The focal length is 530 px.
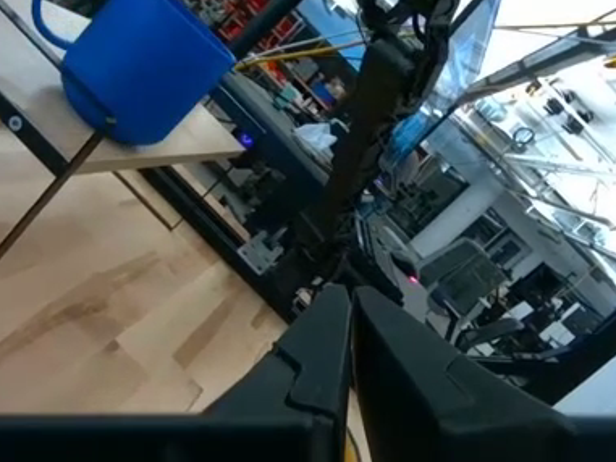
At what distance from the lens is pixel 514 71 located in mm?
4017

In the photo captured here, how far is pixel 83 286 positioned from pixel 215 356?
0.165m

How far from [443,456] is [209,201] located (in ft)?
2.909

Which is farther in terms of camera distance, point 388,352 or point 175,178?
point 175,178

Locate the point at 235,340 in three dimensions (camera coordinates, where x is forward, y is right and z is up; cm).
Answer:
(64.5, -9.0, -13.3)

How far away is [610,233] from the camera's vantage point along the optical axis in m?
4.213

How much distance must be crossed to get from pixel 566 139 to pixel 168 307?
4485 mm

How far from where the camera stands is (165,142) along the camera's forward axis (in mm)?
473

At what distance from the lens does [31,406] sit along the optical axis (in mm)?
329

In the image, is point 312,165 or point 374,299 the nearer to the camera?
point 374,299

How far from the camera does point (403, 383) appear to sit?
0.069 m

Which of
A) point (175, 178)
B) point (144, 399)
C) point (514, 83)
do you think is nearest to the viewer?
point (144, 399)

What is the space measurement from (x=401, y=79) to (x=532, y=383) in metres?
0.471

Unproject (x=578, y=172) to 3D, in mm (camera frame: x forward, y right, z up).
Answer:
(4296, 2216, 486)

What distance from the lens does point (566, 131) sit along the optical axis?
4.328 metres

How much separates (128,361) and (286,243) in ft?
1.631

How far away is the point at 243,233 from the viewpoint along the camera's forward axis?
36.28 inches

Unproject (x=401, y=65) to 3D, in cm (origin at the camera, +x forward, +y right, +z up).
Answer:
(55.1, 9.9, 17.5)

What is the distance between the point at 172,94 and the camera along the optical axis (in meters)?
0.356

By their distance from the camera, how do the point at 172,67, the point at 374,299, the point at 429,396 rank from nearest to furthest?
1. the point at 429,396
2. the point at 374,299
3. the point at 172,67

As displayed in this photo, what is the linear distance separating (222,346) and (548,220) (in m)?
4.223

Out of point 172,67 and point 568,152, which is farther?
point 568,152

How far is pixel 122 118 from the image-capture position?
348 millimetres
